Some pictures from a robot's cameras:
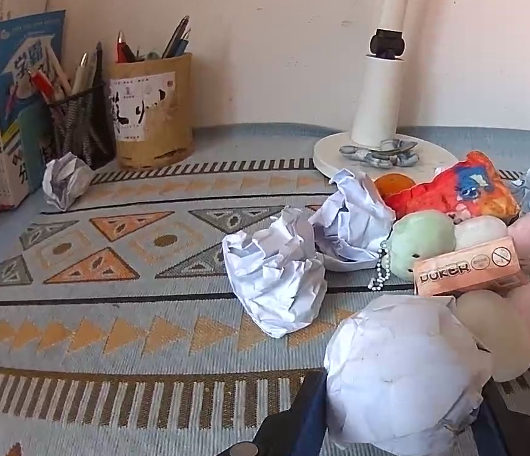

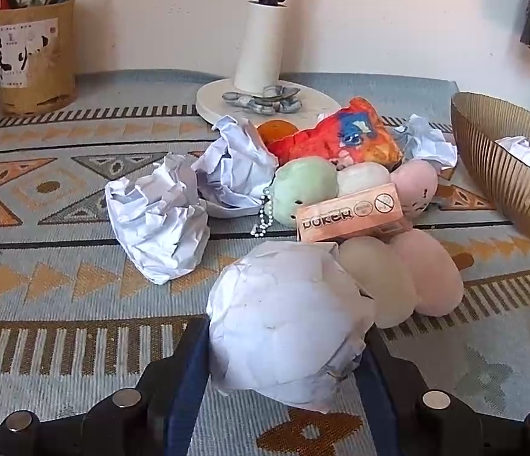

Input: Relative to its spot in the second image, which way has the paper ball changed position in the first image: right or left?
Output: right
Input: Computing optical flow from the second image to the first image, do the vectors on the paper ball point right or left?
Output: right
